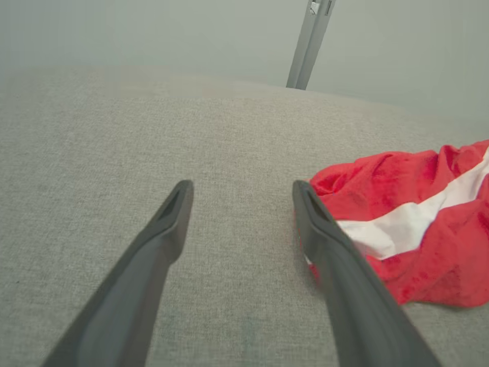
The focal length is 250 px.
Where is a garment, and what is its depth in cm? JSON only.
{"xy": [449, 214], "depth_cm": 18.6}
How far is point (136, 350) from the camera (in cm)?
6.0
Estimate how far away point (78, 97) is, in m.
0.314
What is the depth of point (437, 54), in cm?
70.0
